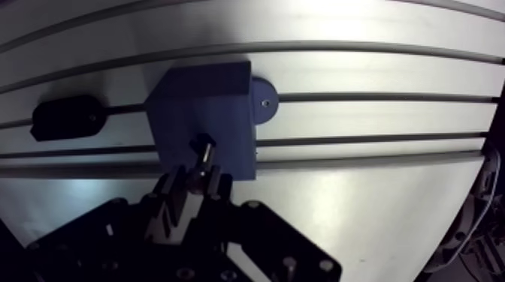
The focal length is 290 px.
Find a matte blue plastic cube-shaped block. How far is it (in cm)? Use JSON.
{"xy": [198, 100], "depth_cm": 19.0}
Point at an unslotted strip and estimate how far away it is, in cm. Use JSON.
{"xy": [219, 22], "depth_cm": 22.3}
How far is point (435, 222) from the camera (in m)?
0.352
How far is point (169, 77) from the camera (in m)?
0.227
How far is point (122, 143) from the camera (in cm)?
29.7
